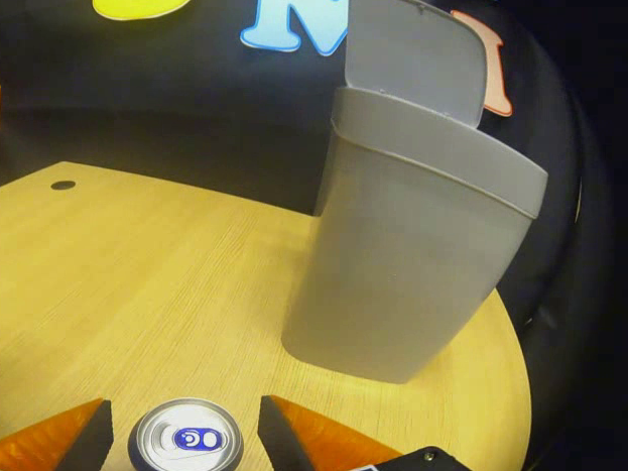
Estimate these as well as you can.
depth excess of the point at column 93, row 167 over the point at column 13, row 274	334 mm
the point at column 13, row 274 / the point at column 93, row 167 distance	432 mm
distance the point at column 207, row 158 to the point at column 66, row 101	390 mm
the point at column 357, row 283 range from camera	260 mm
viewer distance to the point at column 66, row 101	529 mm
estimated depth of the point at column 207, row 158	630 mm
